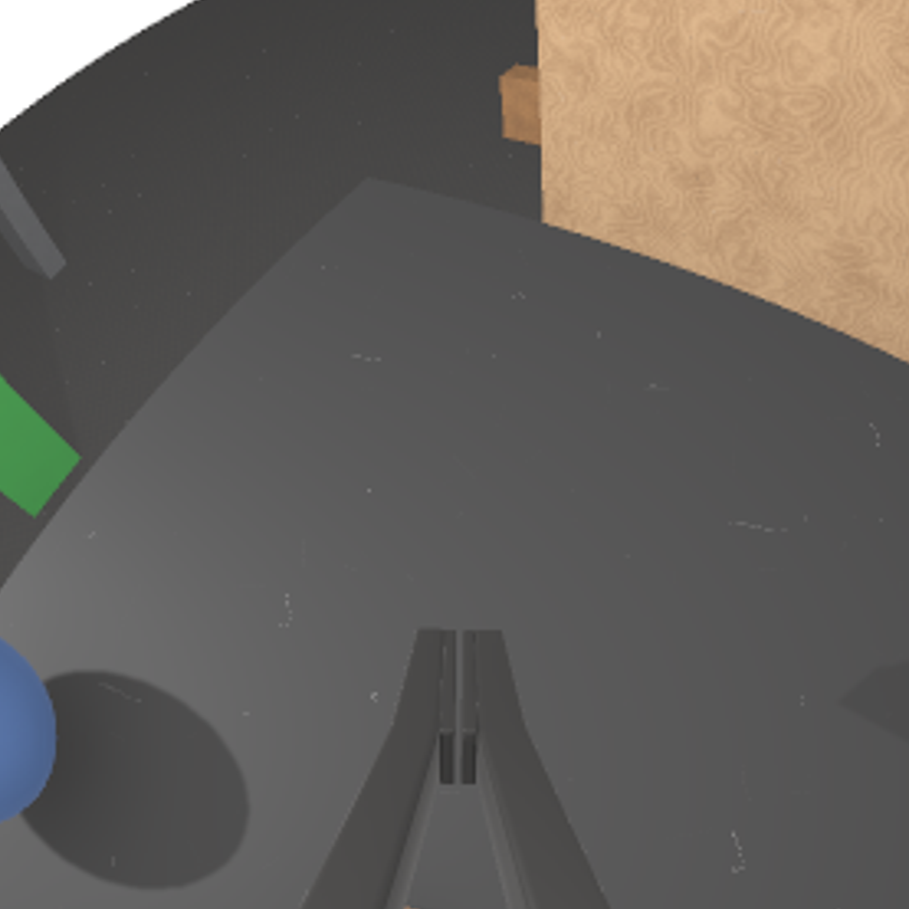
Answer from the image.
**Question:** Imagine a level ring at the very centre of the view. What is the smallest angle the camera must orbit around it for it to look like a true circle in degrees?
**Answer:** 31°

